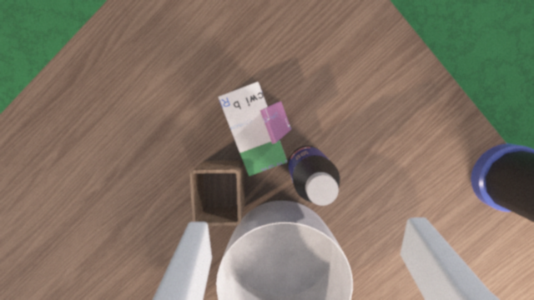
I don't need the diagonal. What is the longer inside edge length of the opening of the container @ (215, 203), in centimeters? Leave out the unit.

6.2

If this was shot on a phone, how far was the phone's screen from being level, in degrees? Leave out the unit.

9

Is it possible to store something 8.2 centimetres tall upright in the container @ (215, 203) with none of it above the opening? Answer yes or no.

no

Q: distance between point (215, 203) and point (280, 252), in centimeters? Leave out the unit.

11.5

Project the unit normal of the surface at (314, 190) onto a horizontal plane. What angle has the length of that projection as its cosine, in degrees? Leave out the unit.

90

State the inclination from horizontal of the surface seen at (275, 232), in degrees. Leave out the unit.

0

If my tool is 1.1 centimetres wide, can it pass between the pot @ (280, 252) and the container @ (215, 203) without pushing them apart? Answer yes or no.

no

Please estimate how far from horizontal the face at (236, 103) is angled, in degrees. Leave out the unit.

0

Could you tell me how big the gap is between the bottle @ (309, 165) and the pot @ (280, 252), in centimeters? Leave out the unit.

2.6

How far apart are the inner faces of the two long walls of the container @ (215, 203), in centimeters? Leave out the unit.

5.2

